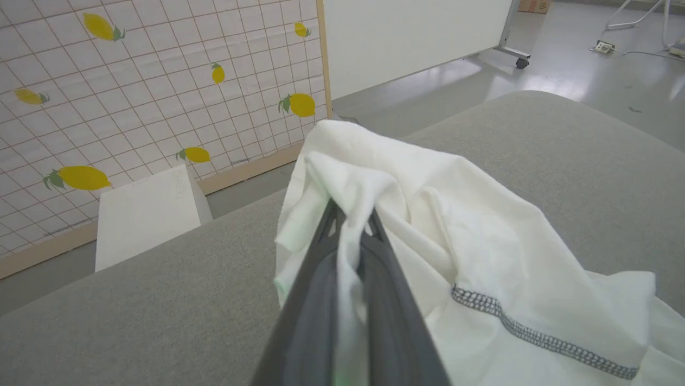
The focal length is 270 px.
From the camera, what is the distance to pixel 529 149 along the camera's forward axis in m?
0.39

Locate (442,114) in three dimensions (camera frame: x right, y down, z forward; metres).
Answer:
(0.422, -0.335, 1.111)

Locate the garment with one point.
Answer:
(481, 236)

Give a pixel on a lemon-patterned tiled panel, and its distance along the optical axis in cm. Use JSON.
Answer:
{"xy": [129, 79], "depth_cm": 53.5}

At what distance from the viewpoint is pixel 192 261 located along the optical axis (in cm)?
28.7

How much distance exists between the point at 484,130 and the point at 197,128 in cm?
66.6

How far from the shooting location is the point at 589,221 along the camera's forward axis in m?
0.29

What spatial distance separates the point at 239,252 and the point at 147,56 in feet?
1.70

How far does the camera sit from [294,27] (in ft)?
2.12

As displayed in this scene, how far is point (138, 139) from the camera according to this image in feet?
2.04

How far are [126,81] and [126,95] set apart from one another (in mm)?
33

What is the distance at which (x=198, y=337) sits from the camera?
0.753 feet

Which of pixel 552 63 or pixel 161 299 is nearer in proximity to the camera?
pixel 161 299

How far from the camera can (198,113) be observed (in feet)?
2.15

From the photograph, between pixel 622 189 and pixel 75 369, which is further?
pixel 622 189

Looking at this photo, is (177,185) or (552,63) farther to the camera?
(552,63)

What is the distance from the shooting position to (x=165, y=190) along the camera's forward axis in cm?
66.2

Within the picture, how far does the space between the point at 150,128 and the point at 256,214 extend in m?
0.49

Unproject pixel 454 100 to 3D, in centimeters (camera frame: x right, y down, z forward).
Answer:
(50.6, -42.3, 118.5)
